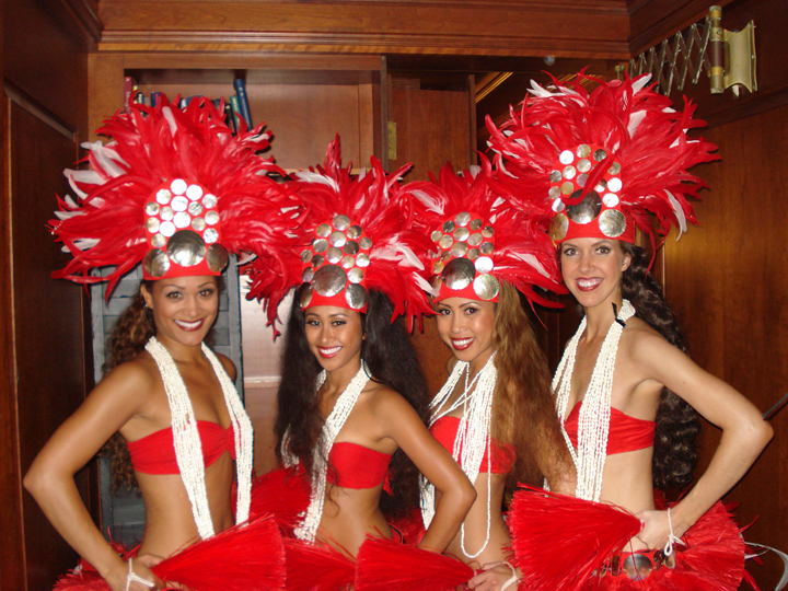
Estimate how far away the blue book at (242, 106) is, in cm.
285.2
